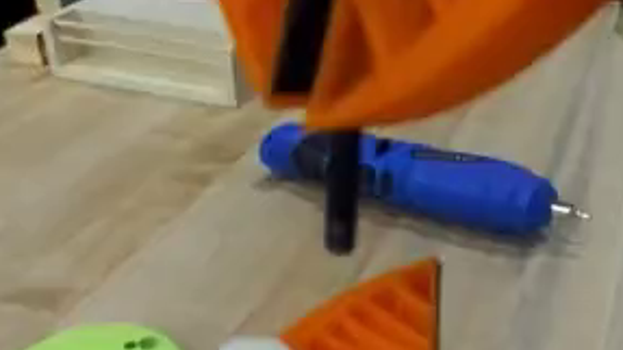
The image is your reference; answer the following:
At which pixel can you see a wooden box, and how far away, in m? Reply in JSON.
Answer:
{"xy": [146, 42], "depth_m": 0.701}

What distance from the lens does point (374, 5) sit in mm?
114

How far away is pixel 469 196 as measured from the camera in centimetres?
47.8

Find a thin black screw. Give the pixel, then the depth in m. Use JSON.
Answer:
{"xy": [341, 188], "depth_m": 0.121}

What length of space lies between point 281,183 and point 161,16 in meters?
0.23

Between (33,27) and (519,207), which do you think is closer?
(519,207)

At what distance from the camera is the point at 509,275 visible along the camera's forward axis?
0.46 metres

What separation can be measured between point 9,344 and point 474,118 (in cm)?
38.4

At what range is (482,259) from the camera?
47.4 cm

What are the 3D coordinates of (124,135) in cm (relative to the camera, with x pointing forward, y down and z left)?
(63.6, -2.9, 14.1)

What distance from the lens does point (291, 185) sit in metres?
0.56

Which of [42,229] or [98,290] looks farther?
[42,229]

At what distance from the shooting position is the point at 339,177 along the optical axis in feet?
0.39

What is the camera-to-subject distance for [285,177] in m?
0.57

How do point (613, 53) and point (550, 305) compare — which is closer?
point (550, 305)

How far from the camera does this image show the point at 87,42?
73.0 centimetres

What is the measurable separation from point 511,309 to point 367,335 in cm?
31.7

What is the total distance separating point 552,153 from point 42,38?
18.23 inches

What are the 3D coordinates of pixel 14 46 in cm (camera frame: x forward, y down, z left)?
(76.4, -11.3, 26.3)
